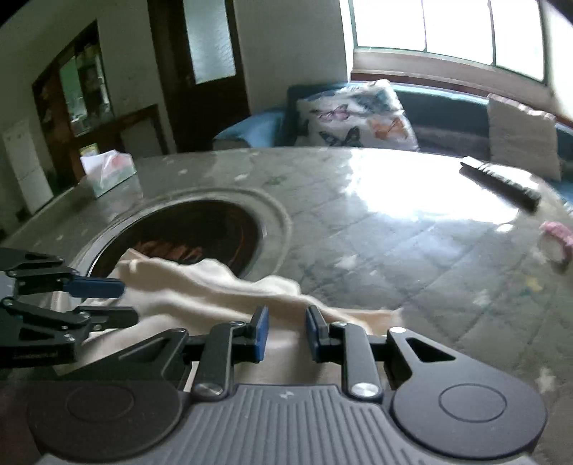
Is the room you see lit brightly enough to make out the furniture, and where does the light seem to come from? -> Yes, daylight from the window
How far off is the spot at <201, 286> from whoever took this picture? -> 20cm
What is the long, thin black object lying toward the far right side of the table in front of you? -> It looks like a black remote control.
Given 64cm, is the spot at <93, 210> nearer the camera than that? -> yep
For this image, is the tissue box at <107, 172> less than 30cm away from the camera? -> nope
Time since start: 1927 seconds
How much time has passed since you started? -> 1927 seconds have passed since the start.
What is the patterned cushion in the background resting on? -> The patterned cushion is resting on the blue sofa.
